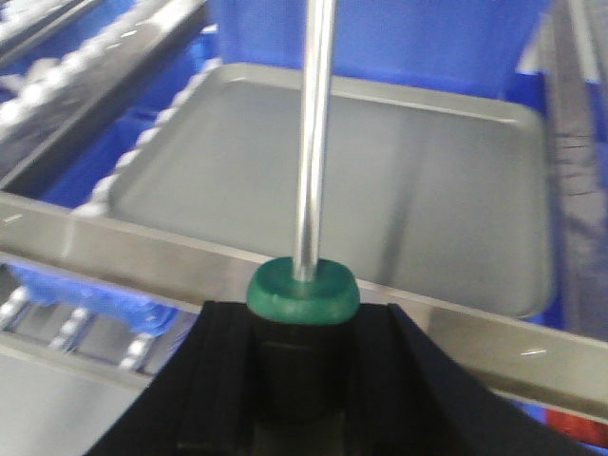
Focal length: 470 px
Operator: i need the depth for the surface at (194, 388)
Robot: 8.0 centimetres
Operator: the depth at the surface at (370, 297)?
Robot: 29.0 centimetres
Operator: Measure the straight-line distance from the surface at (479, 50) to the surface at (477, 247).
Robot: 19.0 centimetres
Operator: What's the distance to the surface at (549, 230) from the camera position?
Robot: 37.3 centimetres
